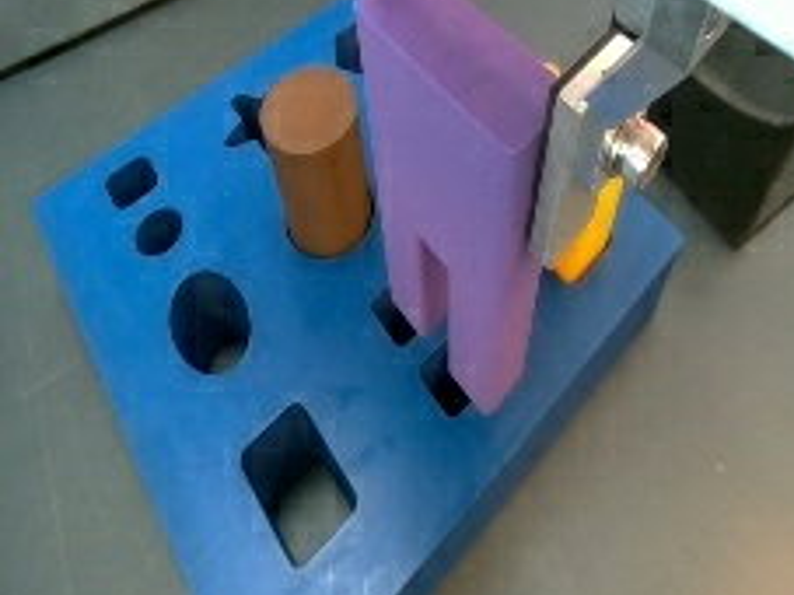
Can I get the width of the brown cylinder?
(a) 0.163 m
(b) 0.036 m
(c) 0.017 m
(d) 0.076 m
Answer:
b
